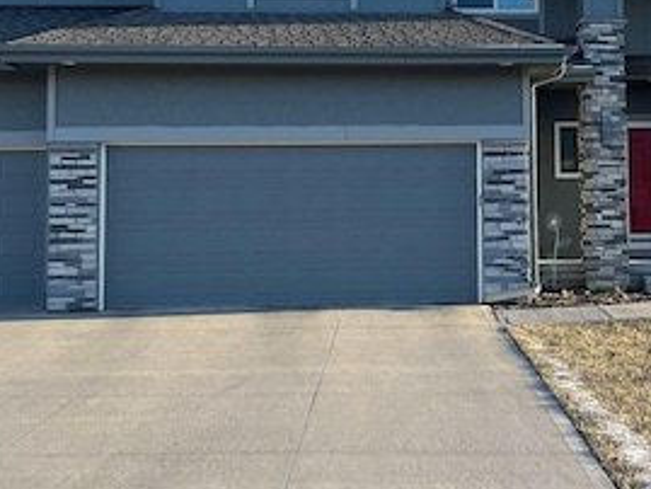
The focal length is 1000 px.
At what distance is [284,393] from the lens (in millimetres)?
8065

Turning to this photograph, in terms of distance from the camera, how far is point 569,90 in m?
15.7

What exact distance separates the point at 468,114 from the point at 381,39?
4.82 ft

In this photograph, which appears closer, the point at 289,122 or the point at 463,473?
the point at 463,473

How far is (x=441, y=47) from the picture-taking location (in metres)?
12.2

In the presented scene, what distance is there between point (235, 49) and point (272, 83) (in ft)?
2.41

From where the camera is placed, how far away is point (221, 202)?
42.5 feet

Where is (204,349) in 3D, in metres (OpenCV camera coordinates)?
(-1.14, 1.00, 10.05)

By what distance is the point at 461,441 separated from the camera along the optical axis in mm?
6580

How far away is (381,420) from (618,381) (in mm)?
2234

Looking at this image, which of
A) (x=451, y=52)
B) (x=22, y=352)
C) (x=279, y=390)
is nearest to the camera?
(x=279, y=390)

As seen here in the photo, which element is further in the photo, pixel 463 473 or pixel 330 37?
pixel 330 37

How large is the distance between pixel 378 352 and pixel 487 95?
4.46 meters

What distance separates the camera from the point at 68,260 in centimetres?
1292

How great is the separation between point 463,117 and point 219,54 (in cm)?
315

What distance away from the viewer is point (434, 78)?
41.7ft

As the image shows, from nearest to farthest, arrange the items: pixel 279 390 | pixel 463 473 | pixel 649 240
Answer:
pixel 463 473, pixel 279 390, pixel 649 240

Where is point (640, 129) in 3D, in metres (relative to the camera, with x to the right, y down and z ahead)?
(5.18, -1.89, 15.90)

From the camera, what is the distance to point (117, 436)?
22.8 ft

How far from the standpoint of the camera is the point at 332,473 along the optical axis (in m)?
5.97

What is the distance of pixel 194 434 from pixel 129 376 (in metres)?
2.16

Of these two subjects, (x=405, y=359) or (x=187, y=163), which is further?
(x=187, y=163)

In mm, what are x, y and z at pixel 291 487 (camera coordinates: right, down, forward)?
(-168, 1333, 5730)
